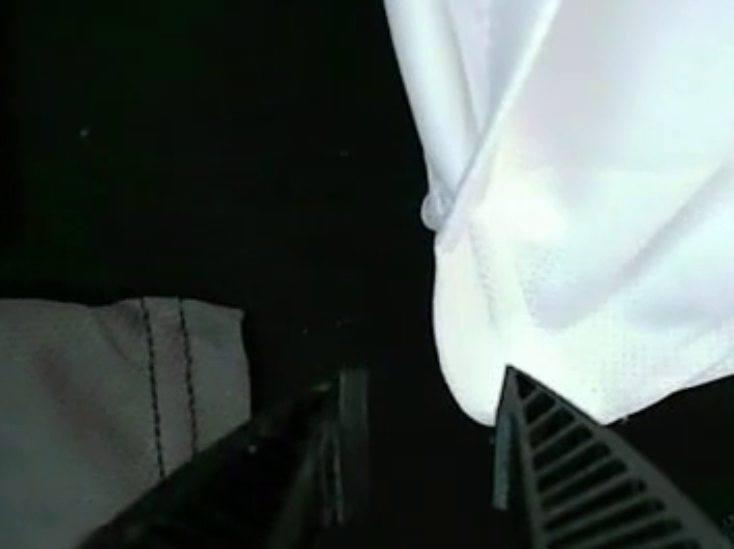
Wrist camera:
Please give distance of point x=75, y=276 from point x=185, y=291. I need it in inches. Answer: Approx. 0.9 inches
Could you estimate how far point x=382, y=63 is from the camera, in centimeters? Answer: Approx. 17.6 centimeters
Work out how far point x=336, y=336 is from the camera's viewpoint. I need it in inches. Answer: Approx. 8.0 inches
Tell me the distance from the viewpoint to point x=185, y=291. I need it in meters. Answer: Approx. 0.196 meters
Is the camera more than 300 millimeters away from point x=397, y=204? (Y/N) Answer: N
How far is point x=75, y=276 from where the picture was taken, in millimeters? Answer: Approx. 196 millimeters
